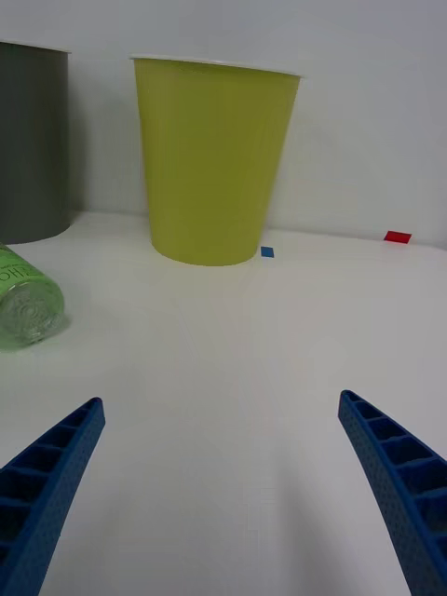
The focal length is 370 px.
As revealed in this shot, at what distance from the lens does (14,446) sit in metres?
0.23

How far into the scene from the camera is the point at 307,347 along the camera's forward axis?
351mm

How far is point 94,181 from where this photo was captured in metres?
0.61

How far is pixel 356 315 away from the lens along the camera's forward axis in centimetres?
41.2

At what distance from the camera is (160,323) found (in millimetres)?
363

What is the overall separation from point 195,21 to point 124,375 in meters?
0.48

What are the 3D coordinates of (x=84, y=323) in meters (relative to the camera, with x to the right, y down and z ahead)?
(-0.132, 0.024, 0.350)

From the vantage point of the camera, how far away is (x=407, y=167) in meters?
0.58

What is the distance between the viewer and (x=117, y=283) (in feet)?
1.39

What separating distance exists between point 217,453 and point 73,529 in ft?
0.30

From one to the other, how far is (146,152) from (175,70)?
4.23 inches

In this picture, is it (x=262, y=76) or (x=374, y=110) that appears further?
(x=374, y=110)

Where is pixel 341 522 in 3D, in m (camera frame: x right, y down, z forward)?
(0.069, 0.129, 0.209)

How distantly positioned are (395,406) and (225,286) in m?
0.23

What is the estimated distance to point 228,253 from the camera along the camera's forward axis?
1.588 feet

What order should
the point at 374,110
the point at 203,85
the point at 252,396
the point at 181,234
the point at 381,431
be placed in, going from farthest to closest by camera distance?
the point at 374,110
the point at 181,234
the point at 203,85
the point at 252,396
the point at 381,431

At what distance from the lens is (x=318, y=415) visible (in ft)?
0.91

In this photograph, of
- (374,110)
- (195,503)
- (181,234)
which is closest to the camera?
(195,503)

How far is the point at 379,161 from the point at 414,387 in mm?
406

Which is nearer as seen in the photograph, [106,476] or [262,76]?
[106,476]

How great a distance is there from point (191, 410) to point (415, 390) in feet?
0.64

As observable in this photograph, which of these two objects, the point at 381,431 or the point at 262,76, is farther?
the point at 262,76

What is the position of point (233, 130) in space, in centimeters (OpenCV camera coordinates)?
(1.2, -18.0, 39.0)
